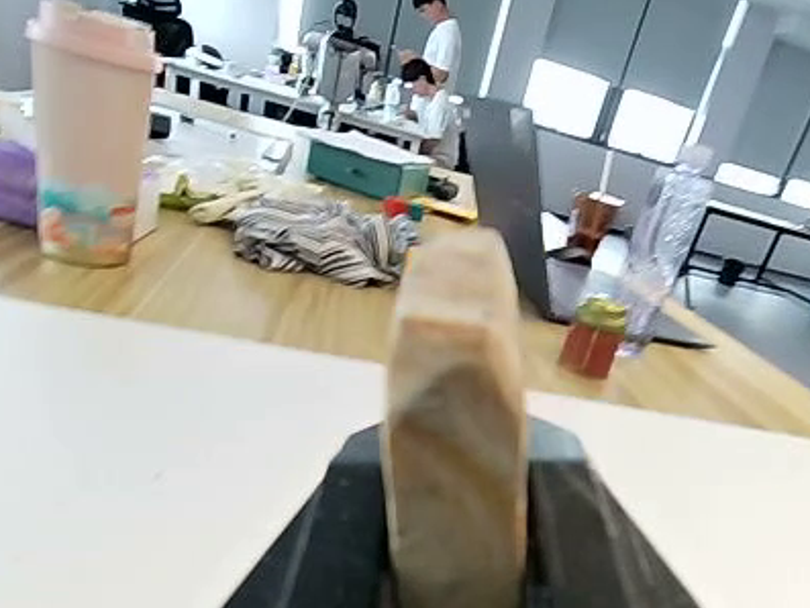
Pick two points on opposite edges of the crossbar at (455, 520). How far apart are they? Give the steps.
True size ≈ 1.4 cm
Endpoints: (388, 520), (525, 520)
Size in pixels = 525 - 388 = 137 px
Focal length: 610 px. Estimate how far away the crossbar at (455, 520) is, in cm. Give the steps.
Distance from the camera = focal length · true size / size in pixels = 610 · 1.4 / 137 = 6.2 cm
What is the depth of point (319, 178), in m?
1.09
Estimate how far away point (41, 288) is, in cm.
42.1
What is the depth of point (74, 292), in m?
0.43
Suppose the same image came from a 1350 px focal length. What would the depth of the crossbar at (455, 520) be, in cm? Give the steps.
Distance from the camera = focal length · true size / size in pixels = 1350 · 1.4 / 137 = 13.8 cm
